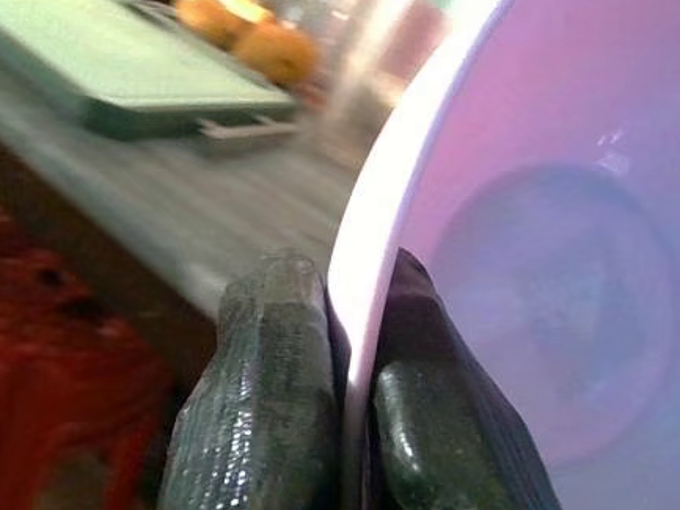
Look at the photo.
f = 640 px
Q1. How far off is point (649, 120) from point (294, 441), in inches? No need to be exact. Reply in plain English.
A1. The distance is about 4 inches.

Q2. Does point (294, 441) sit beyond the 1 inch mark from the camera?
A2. Yep

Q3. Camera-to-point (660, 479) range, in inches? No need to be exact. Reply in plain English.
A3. I'd estimate 6 inches.

